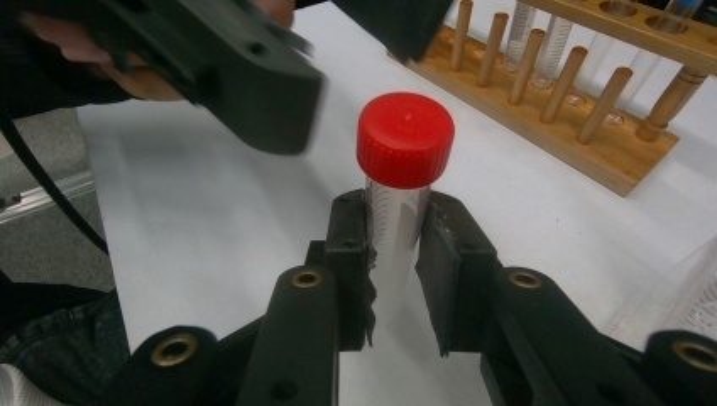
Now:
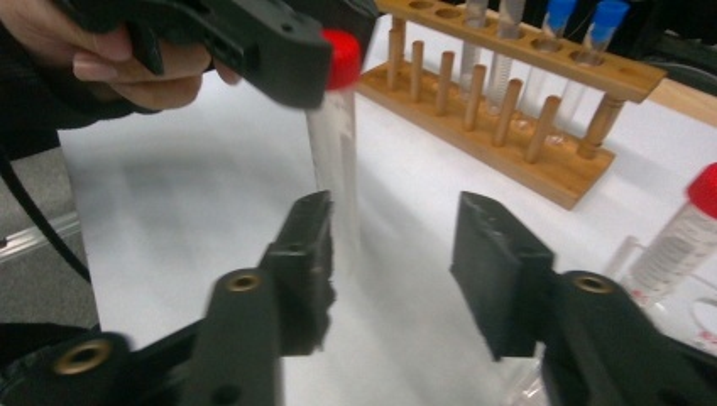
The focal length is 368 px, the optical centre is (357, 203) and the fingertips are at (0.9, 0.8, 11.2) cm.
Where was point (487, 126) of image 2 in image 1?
[535, 99]
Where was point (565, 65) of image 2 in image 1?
[640, 31]
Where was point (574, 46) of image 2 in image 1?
[652, 11]
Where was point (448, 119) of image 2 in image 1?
[492, 90]
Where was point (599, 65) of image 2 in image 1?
[682, 33]
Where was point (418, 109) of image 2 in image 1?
[458, 78]
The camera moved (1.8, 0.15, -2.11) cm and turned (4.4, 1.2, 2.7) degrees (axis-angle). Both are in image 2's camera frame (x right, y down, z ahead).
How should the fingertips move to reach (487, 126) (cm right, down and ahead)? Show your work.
Match in image 1: (535, 99)
Lens distortion: small
Without the rotation = (535, 99) rotated by (-4.4, -1.2, -2.7) degrees = (518, 122)
Parallax in x = 518 − 487 = 31 px
Pixels from centre = 518 − 357 = 161 px
Depth = (focal length × move right − pixels from centre × move ahead) / parallax = (368 × 1.8 − 161 × (-2.11)) / 31 = (662.4 − (-339.71)) / 31 = 1002.11 / 31 = 32.3 cm
Right of the camera ≈ 11.5 cm
Down from the camera ≈ -6.9 cm
Offset = (right, down, depth) − fingertips = (11.5, -6.9, 32.3) − (0.9, 0.8, 11.2) = (10.6, -7.7, 21.1) cm
Between the fingers? no
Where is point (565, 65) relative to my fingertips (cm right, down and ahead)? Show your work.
Match in image 1: (640, 31)
Lens distortion: small
Without the rotation = (640, 31) rotated by (-4.4, -1.2, -2.7) degrees = (612, 54)
Parallax in x = 612 − 565 = 47 px
Pixels from centre = 612 − 357 = 255 px
Depth = (focal length × move right − pixels from centre × move ahead) / parallax = (368 × 1.8 − 255 × (-2.11)) / 47 = (662.4 − (-538.05)) / 47 = 1200.45 / 47 = 25.5 cm
Right of the camera ≈ 14.6 cm
Down from the camera ≈ -9.7 cm
Offset = (right, down, depth) − fingertips = (14.6, -9.7, 25.5) − (0.9, 0.8, 11.2) = (13.7, -10.5, 14.3) cm
Between the fingers? no
